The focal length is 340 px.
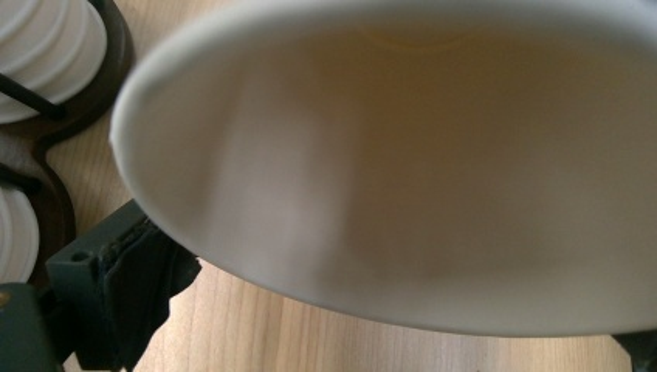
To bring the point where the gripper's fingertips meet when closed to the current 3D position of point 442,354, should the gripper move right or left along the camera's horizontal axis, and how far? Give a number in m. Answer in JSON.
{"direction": "right", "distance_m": 0.050}

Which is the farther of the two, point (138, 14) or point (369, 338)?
point (138, 14)

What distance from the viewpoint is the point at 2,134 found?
0.157 metres

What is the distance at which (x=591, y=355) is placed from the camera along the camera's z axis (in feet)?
0.611

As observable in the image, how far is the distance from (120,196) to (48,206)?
2.8 cm

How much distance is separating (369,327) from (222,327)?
0.073 m

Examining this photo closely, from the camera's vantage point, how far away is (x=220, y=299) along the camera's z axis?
0.544 feet

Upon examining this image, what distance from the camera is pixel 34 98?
14.6cm

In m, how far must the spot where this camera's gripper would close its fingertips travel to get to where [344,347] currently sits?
0.098

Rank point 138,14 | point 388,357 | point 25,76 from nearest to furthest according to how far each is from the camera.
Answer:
point 25,76 < point 388,357 < point 138,14

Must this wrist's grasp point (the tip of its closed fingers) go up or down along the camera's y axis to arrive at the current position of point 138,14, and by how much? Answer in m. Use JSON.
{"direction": "up", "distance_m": 0.101}

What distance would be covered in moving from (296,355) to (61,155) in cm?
15.6

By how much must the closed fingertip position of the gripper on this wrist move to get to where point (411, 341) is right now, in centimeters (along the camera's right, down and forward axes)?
(3.3, 7.9, 6.2)

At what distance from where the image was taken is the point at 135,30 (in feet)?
0.626

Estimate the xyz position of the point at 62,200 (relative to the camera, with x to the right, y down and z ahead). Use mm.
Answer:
(-126, 7, 159)

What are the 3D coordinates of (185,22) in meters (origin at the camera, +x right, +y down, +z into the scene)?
(-0.084, -0.096, 0.196)

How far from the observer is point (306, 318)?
16.9 centimetres

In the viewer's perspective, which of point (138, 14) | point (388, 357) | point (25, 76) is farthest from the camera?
point (138, 14)

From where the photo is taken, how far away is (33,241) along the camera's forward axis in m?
0.143

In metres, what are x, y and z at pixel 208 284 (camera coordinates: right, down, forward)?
(-0.060, 0.049, 0.166)

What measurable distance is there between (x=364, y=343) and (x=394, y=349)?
0.016m

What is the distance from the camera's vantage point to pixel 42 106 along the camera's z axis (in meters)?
0.151

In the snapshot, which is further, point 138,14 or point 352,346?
point 138,14

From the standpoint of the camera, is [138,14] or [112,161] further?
[138,14]

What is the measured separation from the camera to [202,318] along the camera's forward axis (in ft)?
0.534

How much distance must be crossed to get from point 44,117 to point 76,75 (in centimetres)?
2.6

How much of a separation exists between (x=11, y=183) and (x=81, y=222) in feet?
0.105
